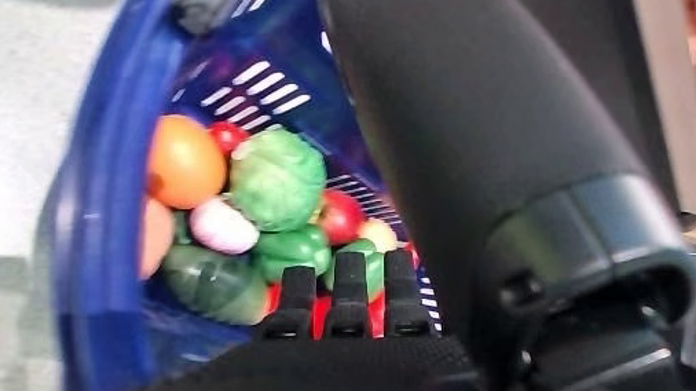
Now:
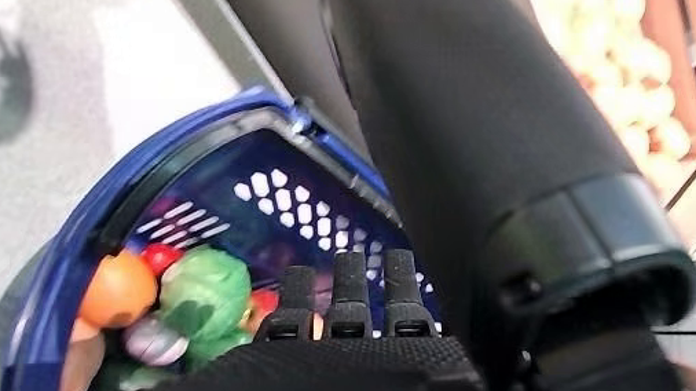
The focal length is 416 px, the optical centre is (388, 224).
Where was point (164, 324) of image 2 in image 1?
[234, 208]
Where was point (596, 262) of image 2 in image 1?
on the gripper
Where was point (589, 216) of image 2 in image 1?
on the gripper
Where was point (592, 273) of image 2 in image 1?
on the gripper
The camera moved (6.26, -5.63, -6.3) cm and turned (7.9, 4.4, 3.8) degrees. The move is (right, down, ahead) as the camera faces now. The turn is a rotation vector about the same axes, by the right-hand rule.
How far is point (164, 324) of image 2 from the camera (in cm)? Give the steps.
In image 1: (234, 208)
Lens distortion: small
With the camera's turn undone = (234, 208) rotated by (-7.9, -4.4, -3.8) degrees = (197, 278)
Shift in y = 278 - 324 = -46 px
Pixels from centre = 278 - 224 = 54 px
Depth = (focal length * move down - pixels from centre * move ahead) / shift = (416 * (-5.63) - 54 * (-6.3)) / (-46) = (-2342.08 - (-340.2)) / (-46) = -2001.88 / (-46) = 43.5 cm
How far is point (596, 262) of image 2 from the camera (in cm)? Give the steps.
In image 1: it moves with the camera, so can't triangulate
Depth: about 5.1 cm
